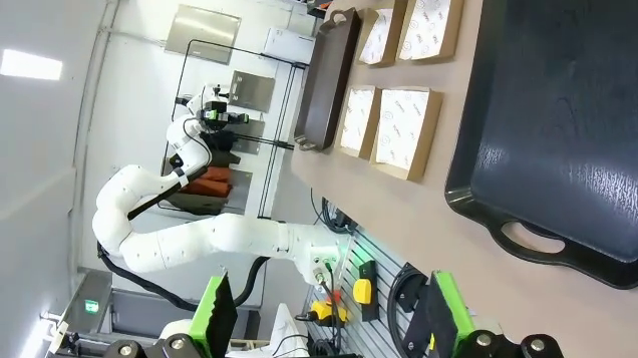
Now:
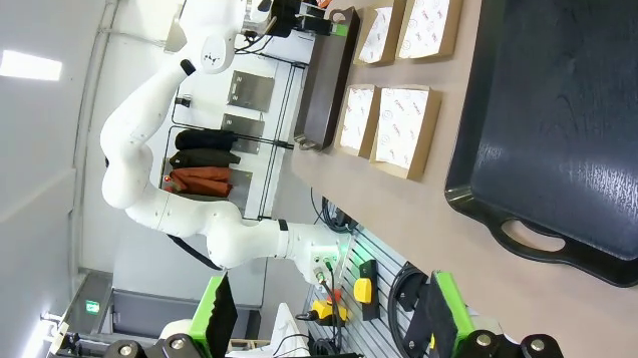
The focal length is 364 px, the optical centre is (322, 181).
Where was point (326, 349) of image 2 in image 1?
[325, 350]
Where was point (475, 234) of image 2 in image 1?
[475, 235]
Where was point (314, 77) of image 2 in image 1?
[315, 78]
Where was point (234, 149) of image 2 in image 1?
[234, 150]
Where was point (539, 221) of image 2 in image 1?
[539, 223]
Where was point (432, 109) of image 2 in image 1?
[433, 111]
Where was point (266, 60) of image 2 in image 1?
[266, 60]
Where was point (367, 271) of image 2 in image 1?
[367, 272]
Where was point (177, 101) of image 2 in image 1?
[177, 101]
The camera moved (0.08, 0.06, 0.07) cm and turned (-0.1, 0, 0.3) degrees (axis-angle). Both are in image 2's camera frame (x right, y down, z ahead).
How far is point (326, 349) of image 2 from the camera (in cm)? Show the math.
Same point in image 1: (325, 350)
Lens distortion: too large to triangulate
Depth ≈ 96.5 cm
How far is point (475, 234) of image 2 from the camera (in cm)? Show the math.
Same point in image 1: (475, 235)
Lens distortion: too large to triangulate
Depth ≈ 42.5 cm
